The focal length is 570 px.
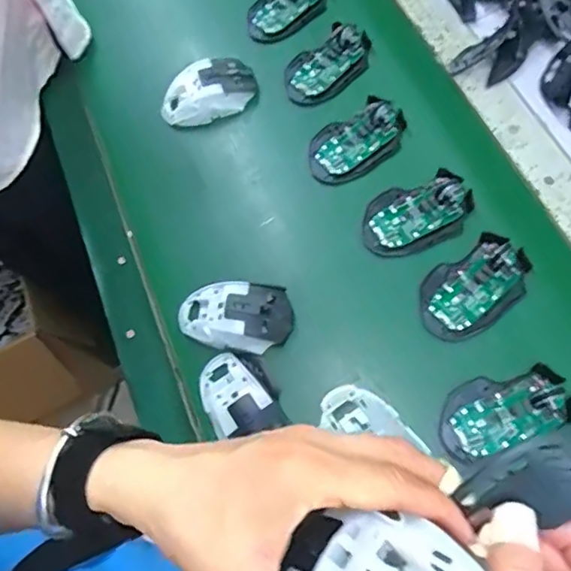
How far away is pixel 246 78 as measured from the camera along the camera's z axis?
68.1 cm

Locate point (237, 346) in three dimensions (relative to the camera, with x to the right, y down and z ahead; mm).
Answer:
(-47, 60, 562)

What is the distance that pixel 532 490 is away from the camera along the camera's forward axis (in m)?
0.25

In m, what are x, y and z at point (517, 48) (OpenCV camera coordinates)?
(0.259, -0.265, 0.642)

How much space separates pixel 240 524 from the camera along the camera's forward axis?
0.23 meters

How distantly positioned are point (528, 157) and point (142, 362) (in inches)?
17.85

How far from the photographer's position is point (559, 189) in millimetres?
584

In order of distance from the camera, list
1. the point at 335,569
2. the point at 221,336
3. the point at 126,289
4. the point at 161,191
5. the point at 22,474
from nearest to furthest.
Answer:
the point at 335,569
the point at 22,474
the point at 221,336
the point at 126,289
the point at 161,191

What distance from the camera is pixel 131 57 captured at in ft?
2.47

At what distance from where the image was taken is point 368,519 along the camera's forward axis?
24.0 centimetres

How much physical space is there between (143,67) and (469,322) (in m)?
0.51

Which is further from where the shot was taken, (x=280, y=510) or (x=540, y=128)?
(x=540, y=128)

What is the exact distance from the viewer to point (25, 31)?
67.0 cm

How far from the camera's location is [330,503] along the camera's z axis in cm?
23.3

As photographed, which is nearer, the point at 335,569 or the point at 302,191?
the point at 335,569

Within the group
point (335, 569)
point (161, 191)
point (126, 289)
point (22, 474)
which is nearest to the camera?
point (335, 569)

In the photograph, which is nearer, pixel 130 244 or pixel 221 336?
pixel 221 336

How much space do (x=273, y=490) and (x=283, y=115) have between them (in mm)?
519

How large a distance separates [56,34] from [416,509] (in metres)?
0.72

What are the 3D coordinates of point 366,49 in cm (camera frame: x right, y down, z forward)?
(9.5, -27.9, 67.8)

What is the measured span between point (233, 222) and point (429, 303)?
0.23m

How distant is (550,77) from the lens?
62.7 centimetres

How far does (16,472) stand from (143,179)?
1.556ft
